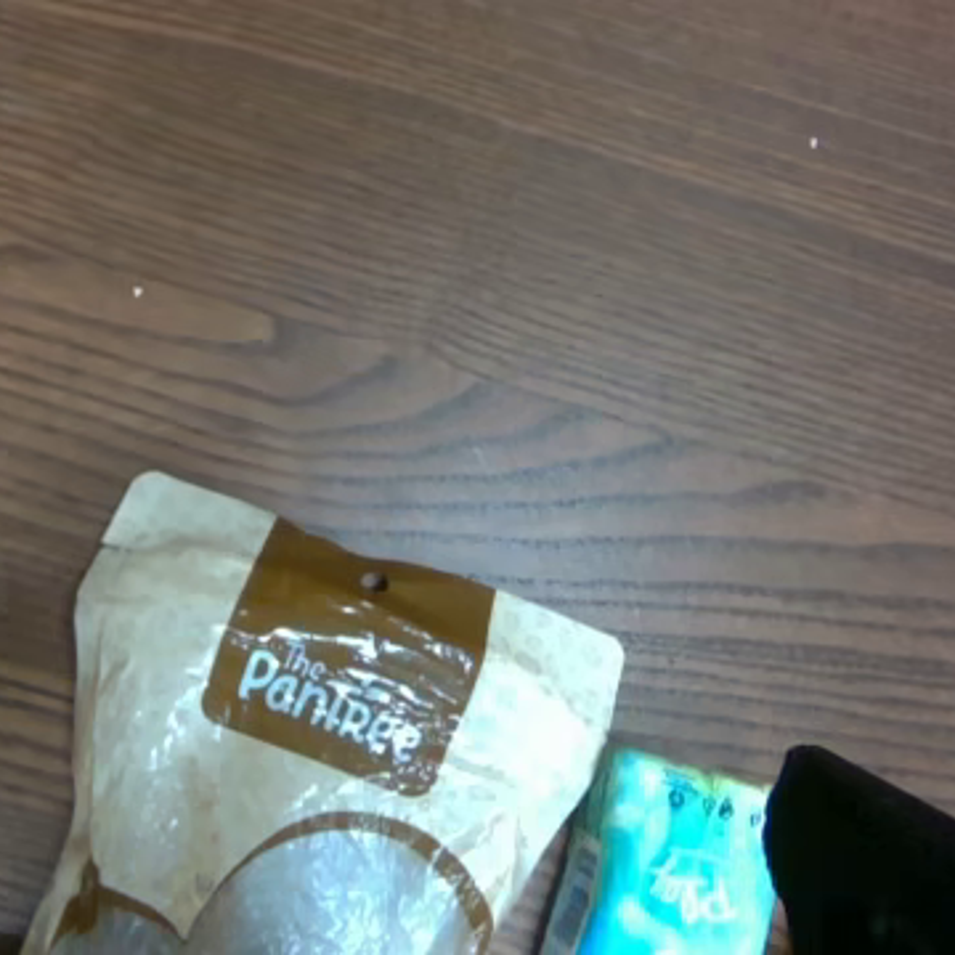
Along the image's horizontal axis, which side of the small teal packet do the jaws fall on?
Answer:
left
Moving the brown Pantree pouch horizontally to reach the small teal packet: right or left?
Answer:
right
